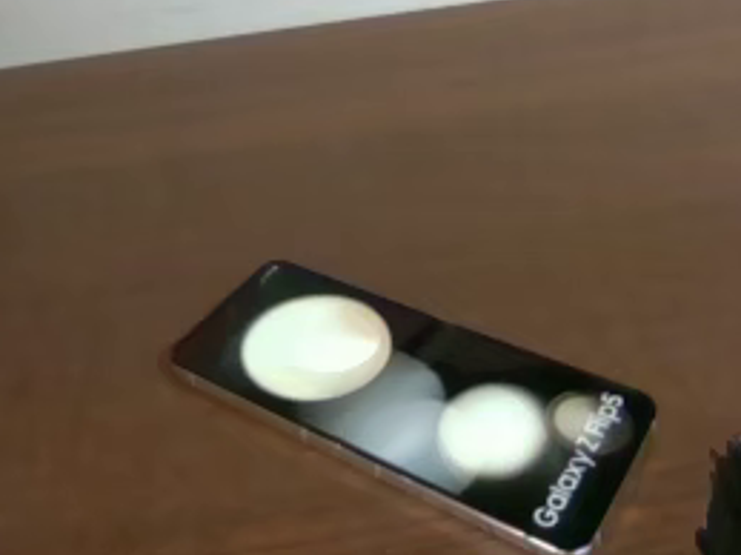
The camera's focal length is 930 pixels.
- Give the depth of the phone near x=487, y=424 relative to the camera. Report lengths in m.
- Close to 0.307 m.
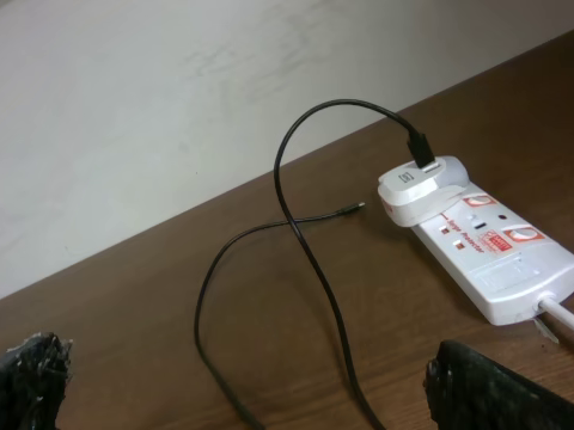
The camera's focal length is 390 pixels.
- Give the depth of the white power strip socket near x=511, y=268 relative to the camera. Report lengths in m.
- Close to 0.255 m.
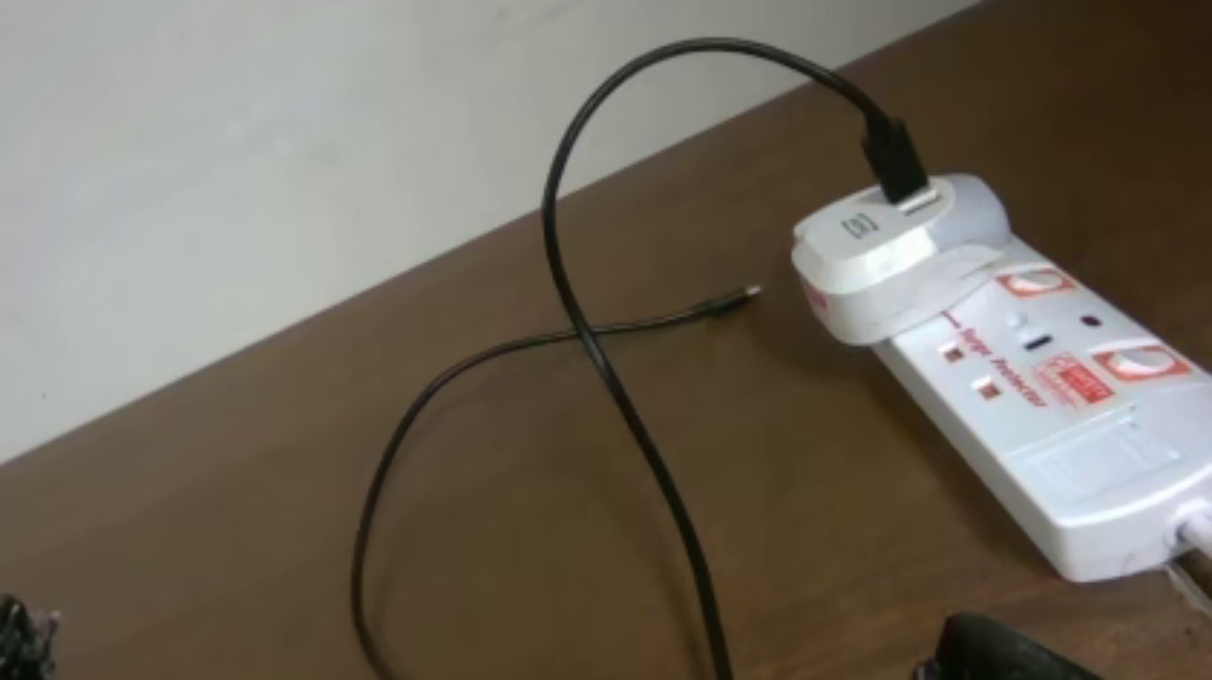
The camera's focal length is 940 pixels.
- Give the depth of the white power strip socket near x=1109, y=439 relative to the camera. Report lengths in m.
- Close to 0.258 m.
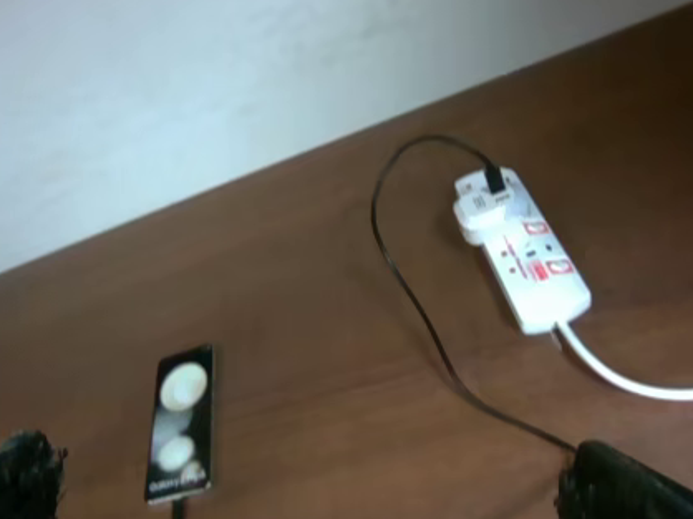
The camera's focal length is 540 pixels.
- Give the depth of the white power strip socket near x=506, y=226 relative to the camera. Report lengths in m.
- Close to 0.529 m.
